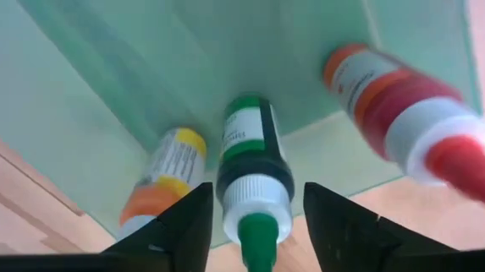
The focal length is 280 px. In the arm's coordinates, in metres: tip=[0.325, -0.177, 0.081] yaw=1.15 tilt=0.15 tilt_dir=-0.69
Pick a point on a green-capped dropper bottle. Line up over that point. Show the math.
Green-capped dropper bottle: pixel (253, 182)
Going straight down, the gripper lands at: (266, 198)
Error right in the image ≈ -0.006 m
Error up in the image ≈ 0.011 m
Image right, in the arm's axes = (cos(yaw), sin(yaw)) = (cos(1.15), sin(1.15)) = (0.408, 0.913)
Image up, in the arm's axes = (-sin(yaw), cos(yaw)) = (-0.913, 0.408)
Move = error right × image right + error up × image up = -0.006 × (0.408, 0.913) + 0.011 × (-0.913, 0.408) = (-0.012, -0.001) m
New position = tip + move = (0.325, -0.177) + (-0.012, -0.001) = (0.313, -0.178) m
Length of the move = √((-0.012)² + (-0.001)²) = 0.012 m
Already lined up (within 0.02 m)? 0.012 < 0.02, so yes
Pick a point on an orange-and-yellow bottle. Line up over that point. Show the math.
Orange-and-yellow bottle: pixel (159, 182)
Going straight down, the gripper lands at: (266, 198)
Error right in the image ≈ -0.051 m
Error up in the image ≈ -0.011 m, ignoring height (the point only appears above the landing spot because of the viewpoint)
Image right, in the arm's axes = (cos(yaw), sin(yaw)) = (cos(1.15), sin(1.15)) = (0.408, 0.913)
Image up, in the arm's axes = (-sin(yaw), cos(yaw)) = (-0.913, 0.408)
Move = error right × image right + error up × image up = -0.051 × (0.408, 0.913) + (-0.011) × (-0.913, 0.408) = (-0.011, -0.051) m
New position = tip + move = (0.325, -0.177) + (-0.011, -0.051) = (0.314, -0.228) m
Length of the move = √((-0.011)² + (-0.051)²) = 0.052 m
Already lined up (within 0.02 m)? 0.052 ≥ 0.02, so no
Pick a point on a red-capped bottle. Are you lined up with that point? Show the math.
Red-capped bottle: pixel (409, 118)
Going straight down, the gripper lands at: (266, 198)
Error right in the image ≈ 0.044 m
Error up in the image ≈ 0.035 m
Image right, in the arm's axes = (cos(yaw), sin(yaw)) = (cos(1.15), sin(1.15)) = (0.408, 0.913)
Image up, in the arm's axes = (-sin(yaw), cos(yaw)) = (-0.913, 0.408)
Move = error right × image right + error up × image up = 0.044 × (0.408, 0.913) + 0.035 × (-0.913, 0.408) = (-0.014, 0.054) m
New position = tip + move = (0.325, -0.177) + (-0.014, 0.054) = (0.311, -0.123) m
Length of the move = √((-0.014)² + 0.054²) = 0.056 m
Lined up (within 0.02 m)? 0.056 ≥ 0.02, so no
